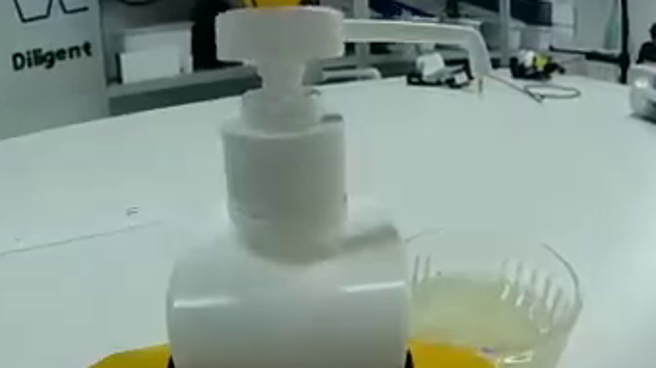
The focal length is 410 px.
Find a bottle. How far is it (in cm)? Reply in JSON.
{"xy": [291, 299], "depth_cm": 8.7}
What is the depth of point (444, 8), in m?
3.07
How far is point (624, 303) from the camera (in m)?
0.21
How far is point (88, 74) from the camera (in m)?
2.17
